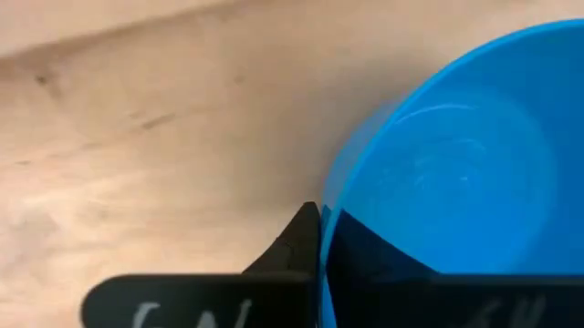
is the spot at pixel (357,303) behind the spot at pixel (180,28) depth-wise
No.
Depth to the spot at pixel (411,26), please.
100mm or so.
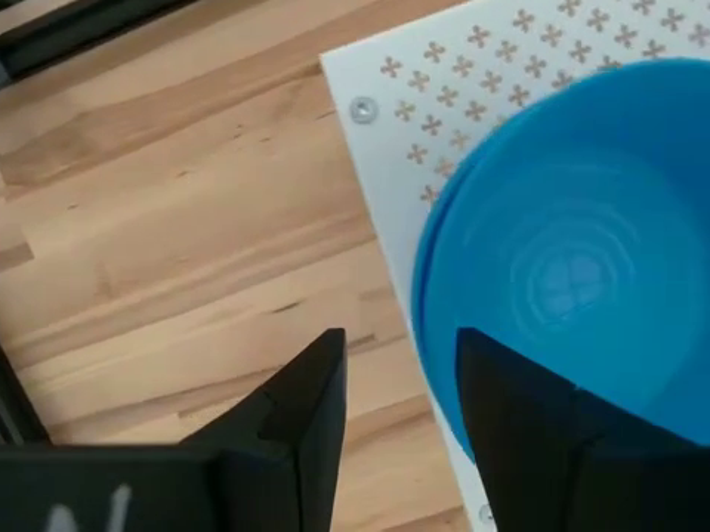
is the spot at pixel (617,182) behind the spot at pixel (133,254) depth-wise
No.
Depth to the spot at pixel (576,95), please.
125mm or so.
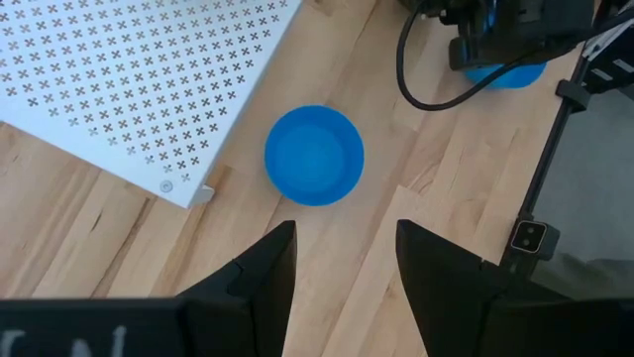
is the spot at pixel (170,113) behind the spot at pixel (485,163) depth-wise
No.
Depth to the spot at pixel (506,99), please.
488mm or so.
